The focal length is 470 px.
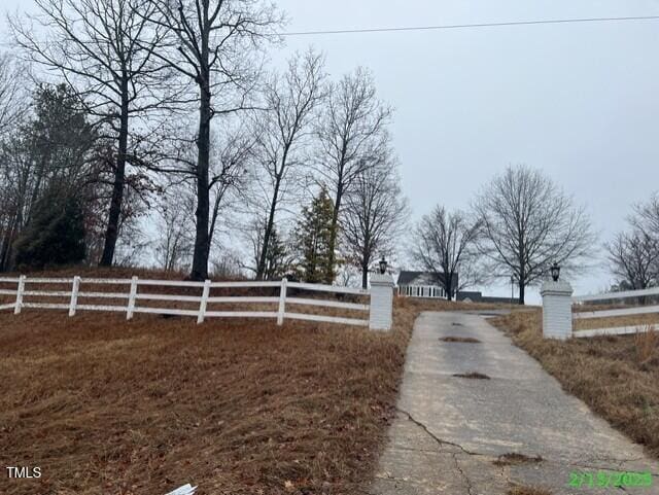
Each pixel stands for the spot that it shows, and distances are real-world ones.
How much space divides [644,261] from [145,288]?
35.5 meters

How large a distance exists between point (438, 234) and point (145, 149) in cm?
3212

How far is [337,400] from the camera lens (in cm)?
569

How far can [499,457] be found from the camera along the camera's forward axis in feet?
14.7

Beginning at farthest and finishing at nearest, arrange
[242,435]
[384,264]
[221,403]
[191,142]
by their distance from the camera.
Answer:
[191,142] → [384,264] → [221,403] → [242,435]

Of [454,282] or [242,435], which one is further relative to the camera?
[454,282]

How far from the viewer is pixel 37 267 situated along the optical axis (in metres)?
19.1

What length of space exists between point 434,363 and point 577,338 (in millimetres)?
3144

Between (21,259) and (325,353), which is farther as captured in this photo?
(21,259)

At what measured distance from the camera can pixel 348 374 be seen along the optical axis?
6.72 m

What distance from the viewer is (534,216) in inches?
1371

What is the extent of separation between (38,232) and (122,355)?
13583 millimetres

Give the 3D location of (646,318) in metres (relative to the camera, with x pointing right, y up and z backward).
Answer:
(7.46, -1.67, -11.14)

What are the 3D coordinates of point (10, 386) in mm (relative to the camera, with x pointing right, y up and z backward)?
(-4966, -2166, -7371)

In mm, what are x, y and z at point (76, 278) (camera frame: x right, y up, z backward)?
(-6989, -854, -13078)

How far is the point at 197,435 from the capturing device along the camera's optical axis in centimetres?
503

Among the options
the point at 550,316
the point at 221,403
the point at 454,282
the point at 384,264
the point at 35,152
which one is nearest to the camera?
the point at 221,403

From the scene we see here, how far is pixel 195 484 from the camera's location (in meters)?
3.79

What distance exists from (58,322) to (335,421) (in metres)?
10.0

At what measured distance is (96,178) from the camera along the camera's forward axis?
1706cm

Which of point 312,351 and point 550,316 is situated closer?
point 312,351

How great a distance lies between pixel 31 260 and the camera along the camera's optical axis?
19.1 metres

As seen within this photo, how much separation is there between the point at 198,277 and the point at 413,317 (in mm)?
6922
